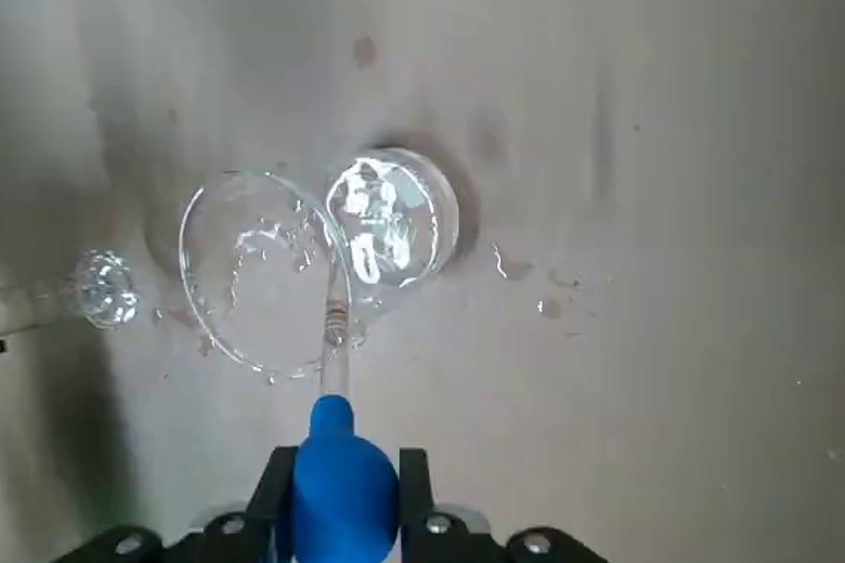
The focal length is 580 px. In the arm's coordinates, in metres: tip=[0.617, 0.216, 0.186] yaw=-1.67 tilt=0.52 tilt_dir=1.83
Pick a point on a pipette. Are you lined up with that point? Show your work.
Pipette: at (339, 407)
Going straight down, the gripper lands at: (529, 287)
Gap right in the picture ≈ -0.008 m
Gap up in the picture ≈ 0.016 m, ignoring height (the point only appears below the landing spot because of the viewpoint)
Picture right, in the arm's axes = (cos(yaw), sin(yaw)) = (cos(-1.67), sin(-1.67)) = (-0.099, -0.995)
Picture up, in the arm's axes = (-sin(yaw), cos(yaw)) = (0.995, -0.099)
Move = gap right · picture right + gap up · picture up = -0.008 · (-0.099, -0.995) + 0.016 · (0.995, -0.099) = (0.017, 0.006) m
New position = tip + move = (0.617, 0.216) + (0.017, 0.006) = (0.634, 0.222) m
Distance to move = √(0.017² + 0.006²) = 0.018 m
Lined up (within 0.02 m)? 0.018 < 0.02, so yes
